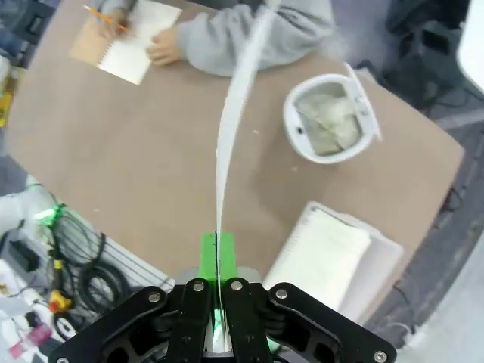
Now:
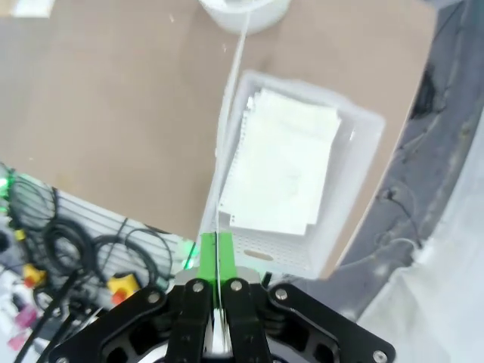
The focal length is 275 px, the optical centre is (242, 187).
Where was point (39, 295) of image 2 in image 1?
[60, 320]
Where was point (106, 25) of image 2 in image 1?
[196, 119]
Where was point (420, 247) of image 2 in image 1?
[413, 332]
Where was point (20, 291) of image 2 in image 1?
[40, 310]
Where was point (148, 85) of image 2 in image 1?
[226, 184]
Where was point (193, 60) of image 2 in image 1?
[268, 174]
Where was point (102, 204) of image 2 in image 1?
[161, 268]
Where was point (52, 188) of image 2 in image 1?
[101, 234]
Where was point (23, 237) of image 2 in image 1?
[60, 266]
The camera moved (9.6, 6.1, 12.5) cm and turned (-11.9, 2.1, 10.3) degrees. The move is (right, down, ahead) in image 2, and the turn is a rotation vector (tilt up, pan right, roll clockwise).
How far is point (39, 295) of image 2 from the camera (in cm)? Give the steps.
In image 1: (60, 320)
Lens distortion: too large to triangulate
Depth ≈ 73.8 cm
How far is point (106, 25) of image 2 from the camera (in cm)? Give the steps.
In image 1: (196, 119)
Lens distortion: too large to triangulate
Depth ≈ 39.3 cm
